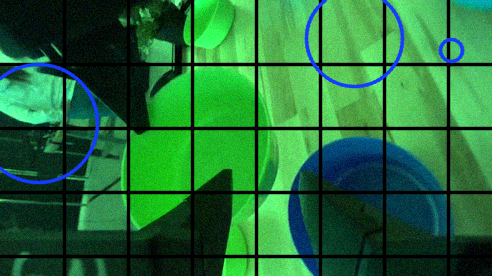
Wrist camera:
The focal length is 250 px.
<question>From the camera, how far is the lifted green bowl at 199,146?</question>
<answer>The camera is 209 millimeters from the lifted green bowl at 199,146.</answer>
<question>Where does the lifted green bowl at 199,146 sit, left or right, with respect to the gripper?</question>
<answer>The answer is left.</answer>
